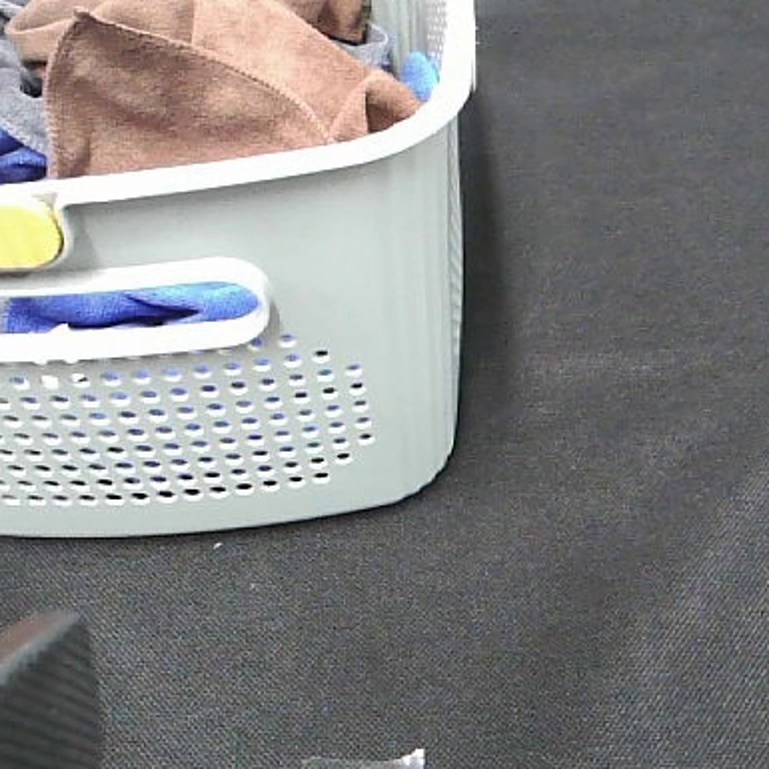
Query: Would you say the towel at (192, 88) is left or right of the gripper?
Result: Left.
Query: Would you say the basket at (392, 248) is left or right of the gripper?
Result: Left.
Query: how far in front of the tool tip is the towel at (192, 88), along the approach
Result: Roughly 36.8 cm.
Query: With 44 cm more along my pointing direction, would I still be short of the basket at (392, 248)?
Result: Nope.
